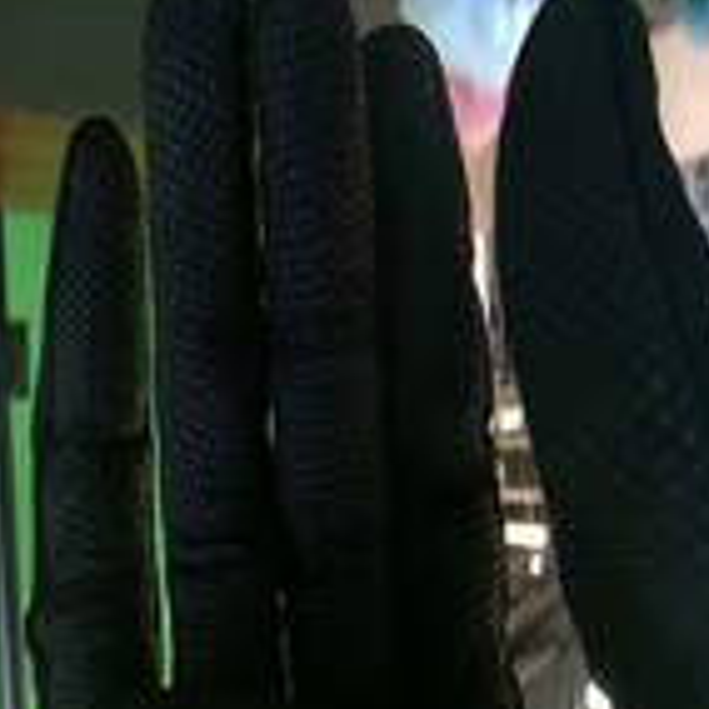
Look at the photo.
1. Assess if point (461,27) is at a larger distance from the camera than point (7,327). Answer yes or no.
no
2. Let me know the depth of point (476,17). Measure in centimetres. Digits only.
15.2
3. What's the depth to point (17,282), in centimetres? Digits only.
108.4
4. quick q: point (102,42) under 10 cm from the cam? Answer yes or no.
no
